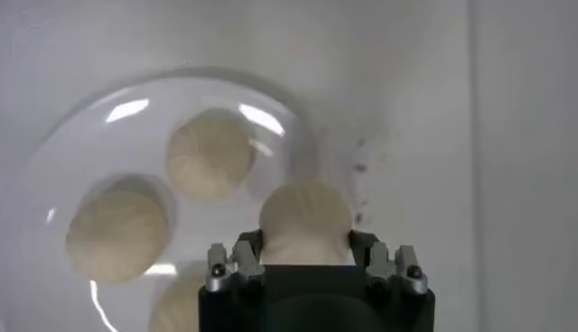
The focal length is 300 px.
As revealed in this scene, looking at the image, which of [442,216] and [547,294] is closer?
[547,294]

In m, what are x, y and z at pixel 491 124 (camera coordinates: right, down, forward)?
(0.202, -0.043, 0.297)

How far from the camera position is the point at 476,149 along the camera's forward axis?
0.981 ft

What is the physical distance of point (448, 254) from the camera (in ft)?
0.99

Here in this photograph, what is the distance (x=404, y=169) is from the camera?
0.29 metres

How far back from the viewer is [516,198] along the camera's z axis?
0.916 feet

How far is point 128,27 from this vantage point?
259 millimetres

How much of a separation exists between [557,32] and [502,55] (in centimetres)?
4.5

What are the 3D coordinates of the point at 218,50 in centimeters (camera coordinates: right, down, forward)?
(-6.8, -10.6, 26.8)

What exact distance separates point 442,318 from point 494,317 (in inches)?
1.89

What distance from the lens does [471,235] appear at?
0.998ft

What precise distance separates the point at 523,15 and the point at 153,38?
14.03 inches

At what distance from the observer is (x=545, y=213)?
253 mm

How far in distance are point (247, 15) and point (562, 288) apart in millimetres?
346

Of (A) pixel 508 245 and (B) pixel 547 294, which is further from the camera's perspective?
(A) pixel 508 245

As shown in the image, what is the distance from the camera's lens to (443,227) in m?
0.30

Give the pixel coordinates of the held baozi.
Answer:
(305,219)
